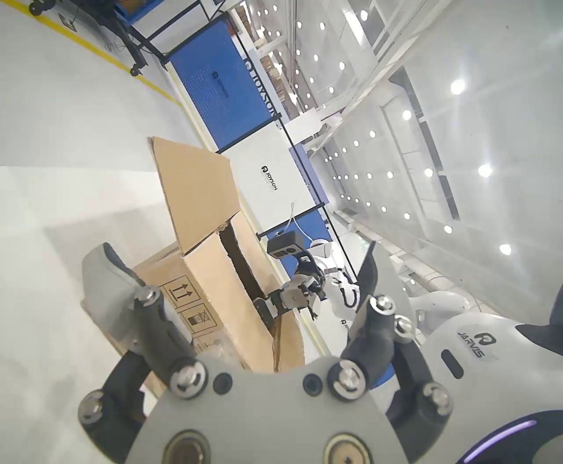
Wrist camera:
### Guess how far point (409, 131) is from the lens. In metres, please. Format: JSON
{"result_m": 5.12}

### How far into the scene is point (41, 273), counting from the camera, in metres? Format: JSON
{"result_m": 0.21}

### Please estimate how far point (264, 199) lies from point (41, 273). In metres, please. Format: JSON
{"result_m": 2.98}

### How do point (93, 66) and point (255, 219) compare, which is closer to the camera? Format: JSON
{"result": "point (93, 66)"}

